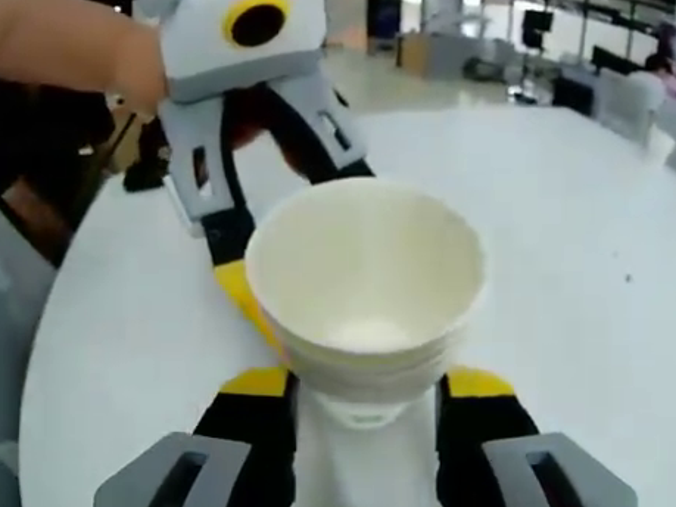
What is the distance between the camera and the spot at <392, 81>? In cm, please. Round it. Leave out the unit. 411
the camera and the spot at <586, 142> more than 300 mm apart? yes
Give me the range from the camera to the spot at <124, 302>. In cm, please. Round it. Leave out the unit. 25
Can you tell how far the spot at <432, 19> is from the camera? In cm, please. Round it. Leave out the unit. 436
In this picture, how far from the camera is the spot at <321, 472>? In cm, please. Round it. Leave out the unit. 15
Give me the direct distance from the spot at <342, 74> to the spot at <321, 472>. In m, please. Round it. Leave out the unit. 5.02
